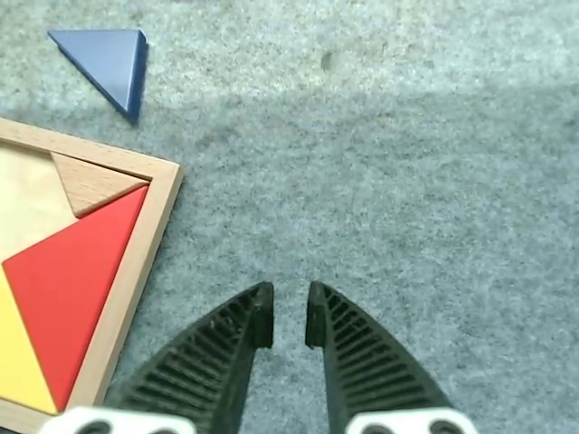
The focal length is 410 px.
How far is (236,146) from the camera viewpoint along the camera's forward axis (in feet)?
0.628

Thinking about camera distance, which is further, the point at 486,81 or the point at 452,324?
the point at 486,81

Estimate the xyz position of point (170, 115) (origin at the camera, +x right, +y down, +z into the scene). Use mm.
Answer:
(-62, -49, 197)

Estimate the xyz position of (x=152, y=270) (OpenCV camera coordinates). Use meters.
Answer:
(-0.064, 0.023, 0.177)

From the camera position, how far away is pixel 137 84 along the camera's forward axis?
195 millimetres

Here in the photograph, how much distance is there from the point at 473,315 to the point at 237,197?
0.112m

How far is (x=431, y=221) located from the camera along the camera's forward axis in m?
0.179

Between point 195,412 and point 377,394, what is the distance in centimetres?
3.5

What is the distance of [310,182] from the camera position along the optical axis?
18.6 cm

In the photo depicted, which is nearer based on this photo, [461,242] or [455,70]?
[461,242]

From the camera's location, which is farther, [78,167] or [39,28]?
[39,28]

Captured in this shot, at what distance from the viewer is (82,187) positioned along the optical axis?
177 millimetres

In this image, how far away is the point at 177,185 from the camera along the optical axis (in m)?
0.182

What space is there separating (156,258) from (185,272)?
1.5 cm

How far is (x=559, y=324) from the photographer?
0.167 metres

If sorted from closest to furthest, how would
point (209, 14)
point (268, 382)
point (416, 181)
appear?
point (268, 382) < point (416, 181) < point (209, 14)

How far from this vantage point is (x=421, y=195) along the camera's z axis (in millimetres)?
182

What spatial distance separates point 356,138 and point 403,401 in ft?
0.439

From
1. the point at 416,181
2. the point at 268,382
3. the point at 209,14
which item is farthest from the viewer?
the point at 209,14

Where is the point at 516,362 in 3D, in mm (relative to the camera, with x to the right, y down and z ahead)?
(86, 58, 163)

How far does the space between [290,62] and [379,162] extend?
0.221ft

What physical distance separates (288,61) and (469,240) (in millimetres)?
120

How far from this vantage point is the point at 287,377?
0.539ft
